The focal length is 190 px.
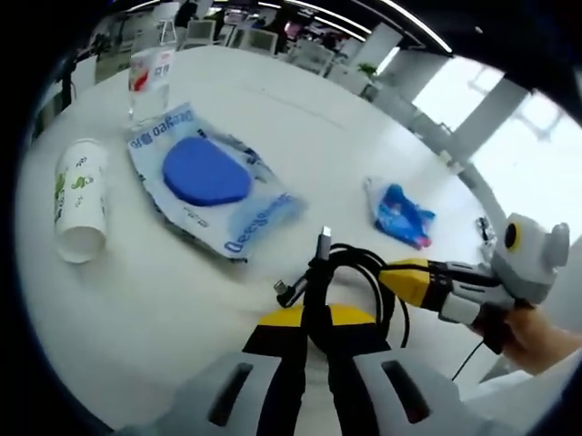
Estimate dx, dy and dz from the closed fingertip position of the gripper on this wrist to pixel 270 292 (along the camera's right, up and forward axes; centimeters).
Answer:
(-2.9, -0.4, 2.2)

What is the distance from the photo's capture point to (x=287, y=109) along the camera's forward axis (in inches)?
13.54

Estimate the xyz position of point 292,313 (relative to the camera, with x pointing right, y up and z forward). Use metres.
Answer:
(-0.010, -0.049, 0.098)

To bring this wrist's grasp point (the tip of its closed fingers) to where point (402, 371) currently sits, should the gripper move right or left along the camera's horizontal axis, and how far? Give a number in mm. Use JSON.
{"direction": "right", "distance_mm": 35}

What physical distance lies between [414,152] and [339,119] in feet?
1.291

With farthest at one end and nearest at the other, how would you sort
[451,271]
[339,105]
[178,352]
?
[339,105], [451,271], [178,352]

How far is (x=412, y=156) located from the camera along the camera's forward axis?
0.577 meters

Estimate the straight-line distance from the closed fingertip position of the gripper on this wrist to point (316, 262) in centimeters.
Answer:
2.6

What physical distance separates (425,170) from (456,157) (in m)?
2.080

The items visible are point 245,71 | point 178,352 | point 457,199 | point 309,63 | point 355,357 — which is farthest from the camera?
point 309,63

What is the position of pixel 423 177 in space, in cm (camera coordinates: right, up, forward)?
(34.7, 14.3, 50.8)

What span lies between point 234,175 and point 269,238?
74 millimetres

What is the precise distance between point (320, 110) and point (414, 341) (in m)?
0.495

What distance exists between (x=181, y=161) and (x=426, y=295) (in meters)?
0.257

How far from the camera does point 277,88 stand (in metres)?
0.403

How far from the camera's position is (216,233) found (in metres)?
0.137

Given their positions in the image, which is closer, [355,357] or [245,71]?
[355,357]

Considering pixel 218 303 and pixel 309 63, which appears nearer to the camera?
pixel 218 303

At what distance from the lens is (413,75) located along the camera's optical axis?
3.043 metres

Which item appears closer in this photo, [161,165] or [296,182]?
[161,165]

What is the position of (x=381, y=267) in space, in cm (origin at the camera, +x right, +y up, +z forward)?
(6.7, -4.1, 17.0)

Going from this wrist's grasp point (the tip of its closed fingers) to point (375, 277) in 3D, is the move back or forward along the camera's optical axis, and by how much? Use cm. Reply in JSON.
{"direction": "forward", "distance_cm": 4.8}

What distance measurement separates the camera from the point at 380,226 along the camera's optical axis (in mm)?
252

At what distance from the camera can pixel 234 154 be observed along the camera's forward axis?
0.661ft

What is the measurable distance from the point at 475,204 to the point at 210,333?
1.436m

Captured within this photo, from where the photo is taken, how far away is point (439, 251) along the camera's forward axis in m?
0.314

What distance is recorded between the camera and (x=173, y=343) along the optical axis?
8.9 cm
